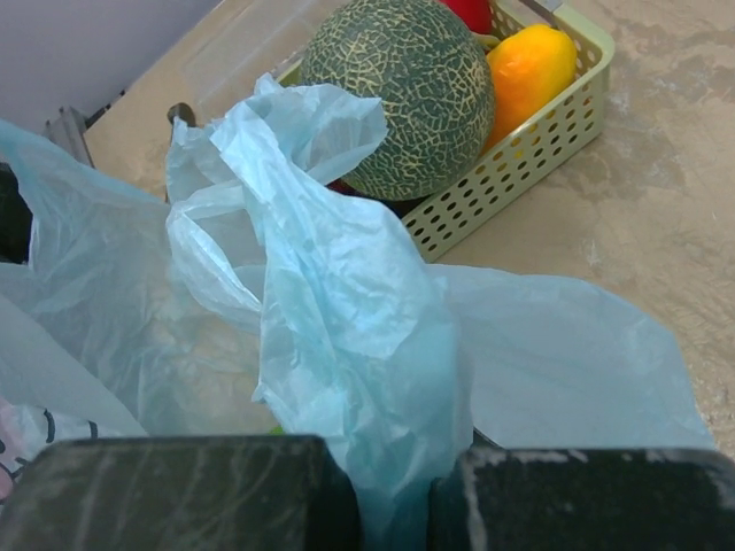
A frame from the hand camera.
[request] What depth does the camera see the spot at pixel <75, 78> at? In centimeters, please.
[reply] About 74.8 centimeters.
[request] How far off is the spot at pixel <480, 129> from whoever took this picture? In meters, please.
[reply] Its depth is about 0.277 meters.
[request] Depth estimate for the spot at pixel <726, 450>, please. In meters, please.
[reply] 0.276 meters from the camera.
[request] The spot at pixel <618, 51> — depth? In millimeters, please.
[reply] I'd estimate 402 millimeters.
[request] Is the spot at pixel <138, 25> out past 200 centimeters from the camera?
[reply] No
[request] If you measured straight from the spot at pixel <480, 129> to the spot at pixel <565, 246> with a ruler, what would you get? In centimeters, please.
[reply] Around 13.6 centimeters, point to point.
